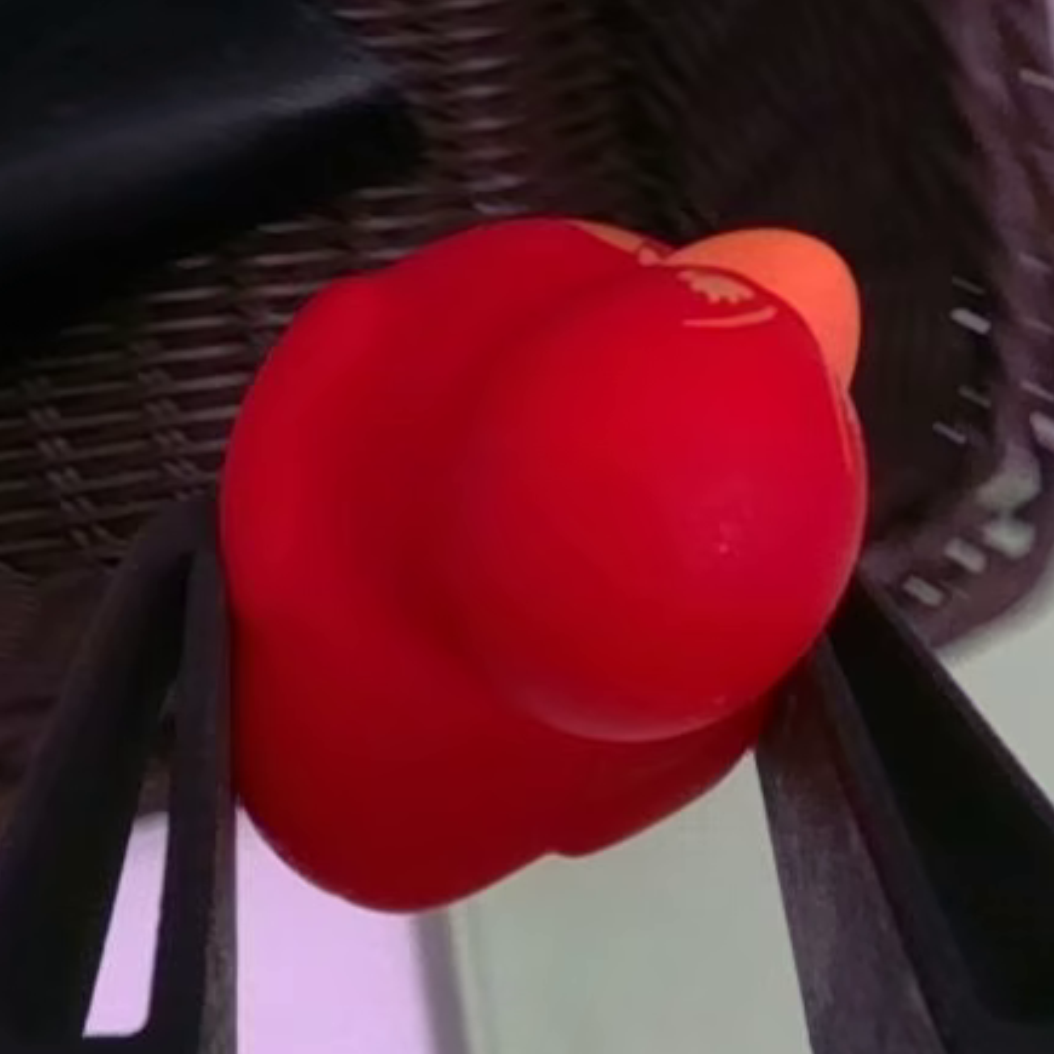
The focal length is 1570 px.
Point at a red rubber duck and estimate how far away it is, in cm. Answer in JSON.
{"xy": [548, 444], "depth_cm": 9.7}
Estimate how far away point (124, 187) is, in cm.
25.0
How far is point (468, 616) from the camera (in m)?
0.107
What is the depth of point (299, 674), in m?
0.125
